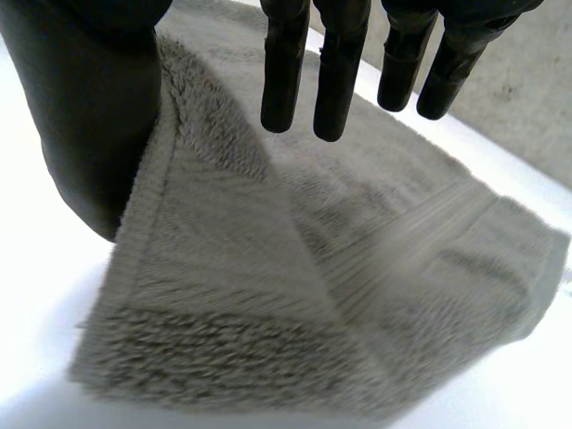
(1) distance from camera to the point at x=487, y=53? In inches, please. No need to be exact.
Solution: It's roughly 23 inches from the lens.
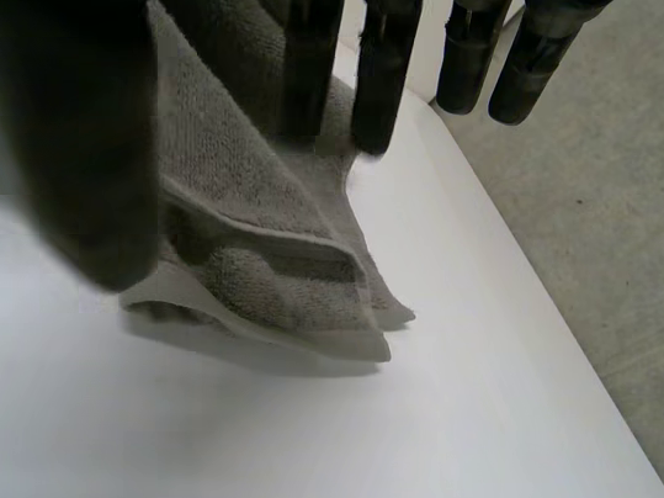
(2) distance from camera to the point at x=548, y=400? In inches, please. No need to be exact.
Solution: It's roughly 18 inches from the lens.
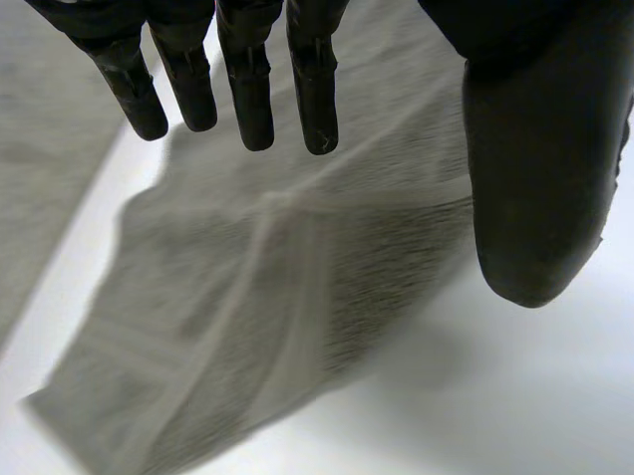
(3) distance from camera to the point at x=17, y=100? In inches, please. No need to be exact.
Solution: It's roughly 23 inches from the lens.
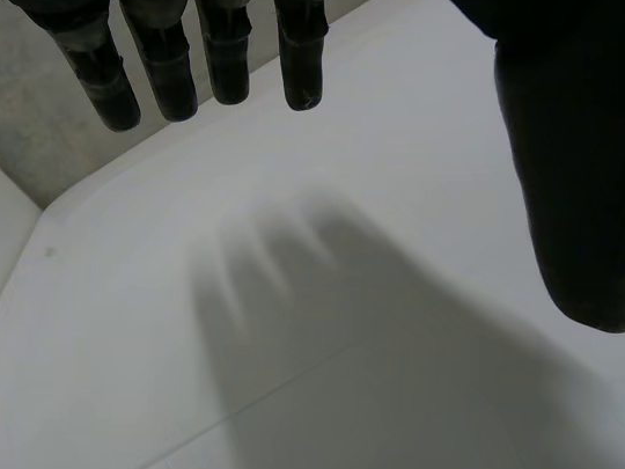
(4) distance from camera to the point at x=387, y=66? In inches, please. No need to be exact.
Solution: It's roughly 15 inches from the lens.
